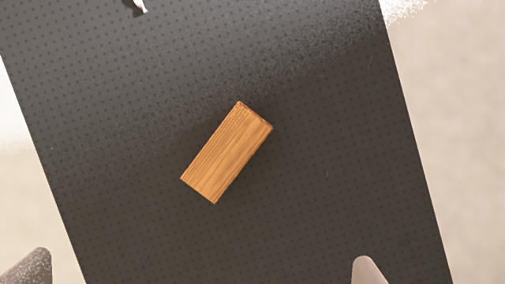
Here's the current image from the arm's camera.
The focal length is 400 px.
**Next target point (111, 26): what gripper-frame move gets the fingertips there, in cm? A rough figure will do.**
left: 12; up: 10; forward: 30

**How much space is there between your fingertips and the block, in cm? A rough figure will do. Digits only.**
25

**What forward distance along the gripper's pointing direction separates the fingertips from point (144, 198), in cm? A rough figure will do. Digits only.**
29

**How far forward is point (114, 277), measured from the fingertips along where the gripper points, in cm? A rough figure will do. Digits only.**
29

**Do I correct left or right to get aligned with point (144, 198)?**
left

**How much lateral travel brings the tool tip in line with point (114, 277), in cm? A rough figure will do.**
left: 13

